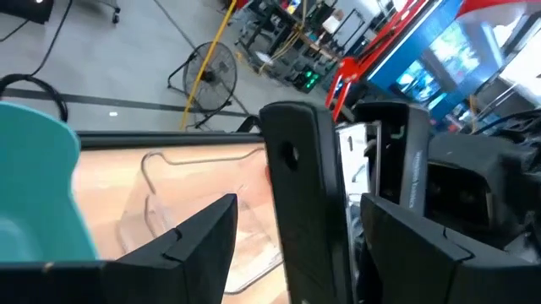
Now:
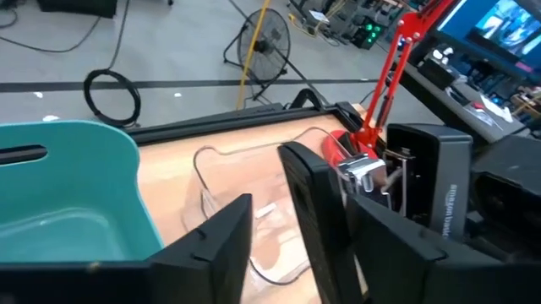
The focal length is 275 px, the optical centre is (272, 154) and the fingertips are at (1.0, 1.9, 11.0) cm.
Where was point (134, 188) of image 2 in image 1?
[68, 188]
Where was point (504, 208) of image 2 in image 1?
[440, 192]
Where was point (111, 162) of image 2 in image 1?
[41, 156]
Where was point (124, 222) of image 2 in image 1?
[46, 231]
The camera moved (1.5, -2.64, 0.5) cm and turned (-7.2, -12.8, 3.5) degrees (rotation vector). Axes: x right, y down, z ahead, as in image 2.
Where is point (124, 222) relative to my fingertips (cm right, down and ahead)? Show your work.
Match in image 1: (46, 231)
Lens distortion: small
With the camera's turn undone = (46, 231) rotated by (7.2, 12.8, -3.5) degrees = (142, 197)
Shift in y = 197 - 222 = -25 px
Pixels from centre = 197 - 154 = 43 px
Depth = (focal length * move down - pixels from centre * move ahead) / shift = (275 * (-2.64) - 43 * 0.5) / (-25) = (-726 - 21.5) / (-25) = -747.5 / (-25) = 29.9 cm
Right of the camera ~ -16.3 cm
Down from the camera ~ 7.5 cm
Offset = (right, down, depth) - fingertips = (-16.3, 7.5, 29.9) - (1.0, 1.9, 11.0) = (-17.3, 5.6, 18.9) cm
Between the fingers? no
